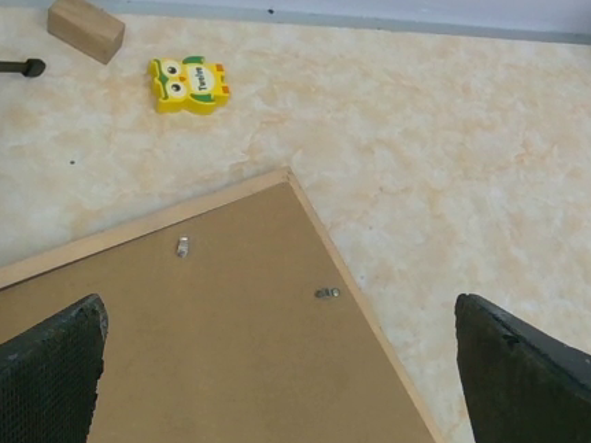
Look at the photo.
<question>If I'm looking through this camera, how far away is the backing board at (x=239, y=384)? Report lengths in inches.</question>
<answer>18.0 inches</answer>
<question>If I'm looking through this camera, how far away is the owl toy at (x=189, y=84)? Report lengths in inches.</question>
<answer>21.5 inches</answer>
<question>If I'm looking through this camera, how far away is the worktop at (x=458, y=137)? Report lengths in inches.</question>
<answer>26.6 inches</answer>
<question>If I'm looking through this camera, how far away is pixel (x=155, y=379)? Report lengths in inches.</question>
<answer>17.1 inches</answer>
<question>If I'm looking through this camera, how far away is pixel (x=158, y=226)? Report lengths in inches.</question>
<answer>19.1 inches</answer>
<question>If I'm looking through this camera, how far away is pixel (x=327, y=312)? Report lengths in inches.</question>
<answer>20.1 inches</answer>
